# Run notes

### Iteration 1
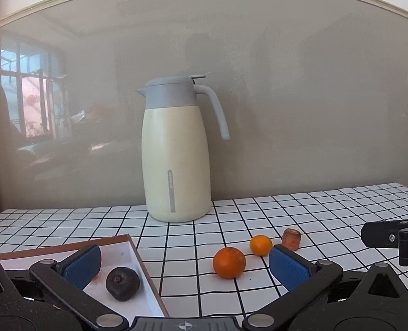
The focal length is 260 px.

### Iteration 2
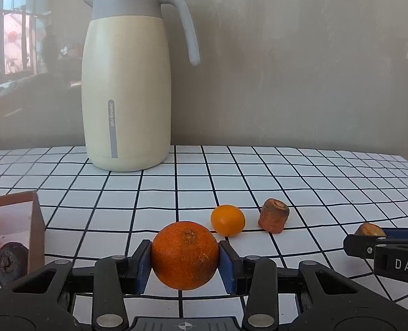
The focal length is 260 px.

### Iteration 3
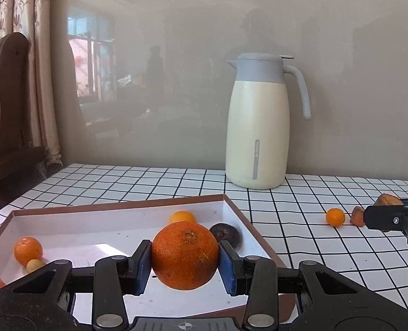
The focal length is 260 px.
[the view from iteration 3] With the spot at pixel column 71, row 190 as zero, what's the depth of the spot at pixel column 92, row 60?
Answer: 11.5 centimetres
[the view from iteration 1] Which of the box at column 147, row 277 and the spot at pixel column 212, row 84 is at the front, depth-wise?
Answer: The box at column 147, row 277
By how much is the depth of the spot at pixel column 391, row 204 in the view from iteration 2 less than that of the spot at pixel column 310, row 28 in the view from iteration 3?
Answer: 21.7 centimetres
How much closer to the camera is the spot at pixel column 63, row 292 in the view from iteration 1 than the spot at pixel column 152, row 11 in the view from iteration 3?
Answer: 49.6 centimetres
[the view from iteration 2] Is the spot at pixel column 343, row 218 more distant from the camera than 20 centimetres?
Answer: Yes
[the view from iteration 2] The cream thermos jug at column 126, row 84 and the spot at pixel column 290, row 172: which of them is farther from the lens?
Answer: The spot at pixel column 290, row 172
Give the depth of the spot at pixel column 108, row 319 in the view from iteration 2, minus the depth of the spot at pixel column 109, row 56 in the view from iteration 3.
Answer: -55.0 centimetres
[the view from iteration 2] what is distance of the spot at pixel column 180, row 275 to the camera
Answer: 12.3 centimetres
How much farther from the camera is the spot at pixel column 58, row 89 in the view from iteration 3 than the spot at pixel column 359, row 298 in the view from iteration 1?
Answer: 58.3 centimetres
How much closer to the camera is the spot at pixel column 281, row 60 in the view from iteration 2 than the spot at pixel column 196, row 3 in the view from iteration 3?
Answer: 10.5 centimetres
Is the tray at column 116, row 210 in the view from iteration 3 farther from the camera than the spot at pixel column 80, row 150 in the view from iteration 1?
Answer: No
